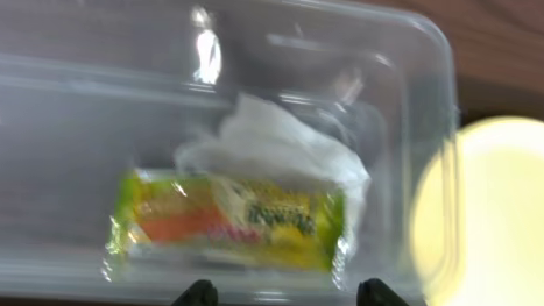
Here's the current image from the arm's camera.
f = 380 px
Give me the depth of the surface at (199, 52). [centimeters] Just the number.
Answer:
23.1
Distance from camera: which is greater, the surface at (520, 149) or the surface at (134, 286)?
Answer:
surface at (520, 149)
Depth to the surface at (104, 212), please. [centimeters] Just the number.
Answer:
23.1
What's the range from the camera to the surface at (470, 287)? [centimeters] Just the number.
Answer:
24.8
